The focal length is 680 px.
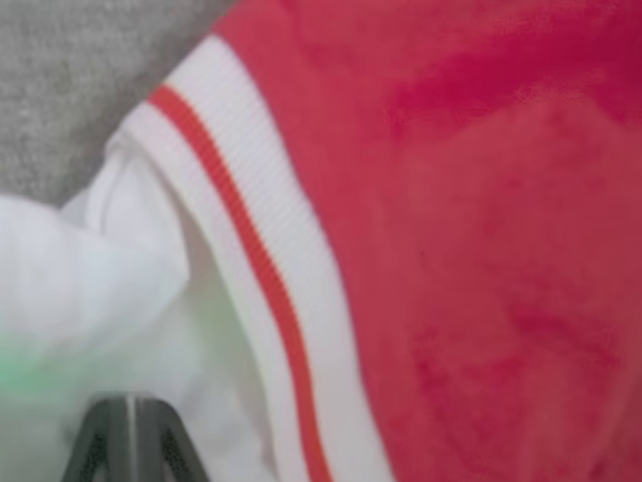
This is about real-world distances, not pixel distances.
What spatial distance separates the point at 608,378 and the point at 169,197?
81 millimetres

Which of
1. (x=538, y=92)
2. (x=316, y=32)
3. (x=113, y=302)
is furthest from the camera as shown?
(x=538, y=92)

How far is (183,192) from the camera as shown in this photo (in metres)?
0.094

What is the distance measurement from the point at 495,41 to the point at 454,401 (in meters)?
0.060

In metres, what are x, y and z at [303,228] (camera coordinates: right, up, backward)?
(-0.003, 0.002, -0.101)

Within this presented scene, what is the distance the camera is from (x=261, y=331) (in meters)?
0.097

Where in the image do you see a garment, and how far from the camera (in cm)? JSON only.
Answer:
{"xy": [634, 323], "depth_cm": 12.8}

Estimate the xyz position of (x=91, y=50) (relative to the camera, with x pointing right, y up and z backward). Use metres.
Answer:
(-0.032, 0.028, -0.093)

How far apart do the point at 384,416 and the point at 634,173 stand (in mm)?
63

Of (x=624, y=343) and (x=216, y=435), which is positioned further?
(x=624, y=343)

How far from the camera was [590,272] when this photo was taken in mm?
126

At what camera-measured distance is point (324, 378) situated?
4.00 inches

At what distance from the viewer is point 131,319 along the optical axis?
0.286 ft

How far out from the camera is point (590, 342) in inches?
4.93

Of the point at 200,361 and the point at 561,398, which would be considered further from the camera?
the point at 561,398

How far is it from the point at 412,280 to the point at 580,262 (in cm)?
3.1

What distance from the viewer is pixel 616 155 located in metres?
0.132

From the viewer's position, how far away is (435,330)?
0.115 meters
